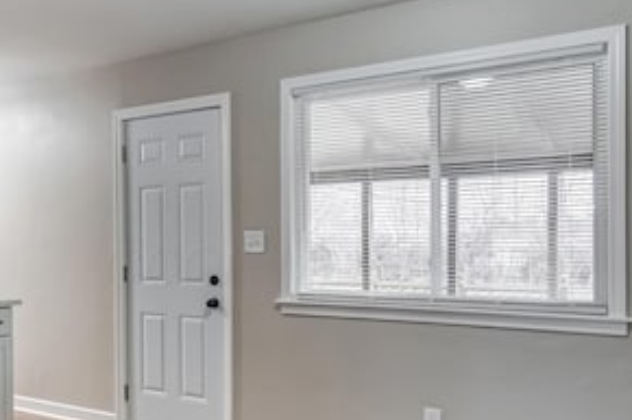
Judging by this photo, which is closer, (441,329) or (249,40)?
(441,329)

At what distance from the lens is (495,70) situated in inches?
127

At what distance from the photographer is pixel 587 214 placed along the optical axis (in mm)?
3029

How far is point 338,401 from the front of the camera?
3.48 metres

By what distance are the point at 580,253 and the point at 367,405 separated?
49.9 inches

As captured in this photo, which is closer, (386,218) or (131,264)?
(386,218)

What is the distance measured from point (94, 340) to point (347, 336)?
186cm

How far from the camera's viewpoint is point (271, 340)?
3691 mm

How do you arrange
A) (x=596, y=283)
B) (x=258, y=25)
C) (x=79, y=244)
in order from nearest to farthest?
(x=596, y=283), (x=258, y=25), (x=79, y=244)

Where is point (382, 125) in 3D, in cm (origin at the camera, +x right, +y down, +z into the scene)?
(32, -42, 347)

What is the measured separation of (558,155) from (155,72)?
95.7 inches

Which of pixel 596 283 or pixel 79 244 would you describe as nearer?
pixel 596 283

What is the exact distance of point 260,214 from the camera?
3.76 m

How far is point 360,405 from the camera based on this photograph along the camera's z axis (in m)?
3.42

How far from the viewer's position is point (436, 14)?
11.1ft

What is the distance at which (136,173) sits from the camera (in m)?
4.21

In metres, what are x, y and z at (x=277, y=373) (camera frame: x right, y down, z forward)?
(-0.23, 0.93, 3.66)

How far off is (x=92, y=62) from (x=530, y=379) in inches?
128

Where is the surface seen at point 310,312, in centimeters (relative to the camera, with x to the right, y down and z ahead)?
(-4, 57, 358)

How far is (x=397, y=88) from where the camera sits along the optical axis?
3440 mm

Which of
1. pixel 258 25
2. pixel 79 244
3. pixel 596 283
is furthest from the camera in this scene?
pixel 79 244

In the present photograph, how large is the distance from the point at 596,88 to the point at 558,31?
298 mm

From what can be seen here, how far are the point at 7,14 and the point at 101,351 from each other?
216 cm
